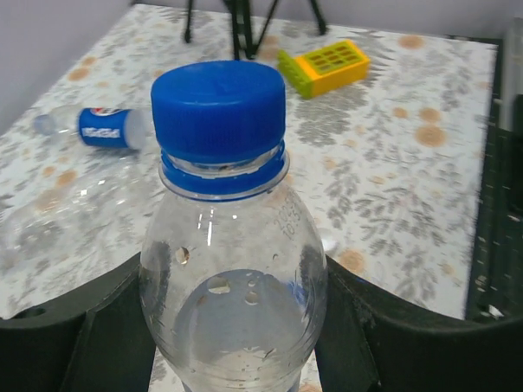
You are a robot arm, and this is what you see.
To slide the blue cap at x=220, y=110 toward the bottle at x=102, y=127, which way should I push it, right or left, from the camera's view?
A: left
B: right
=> A
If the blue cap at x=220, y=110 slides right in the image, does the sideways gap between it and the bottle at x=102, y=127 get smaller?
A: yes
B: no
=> B
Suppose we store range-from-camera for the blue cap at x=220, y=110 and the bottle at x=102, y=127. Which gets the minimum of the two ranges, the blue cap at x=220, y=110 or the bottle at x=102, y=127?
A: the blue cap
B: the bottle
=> A
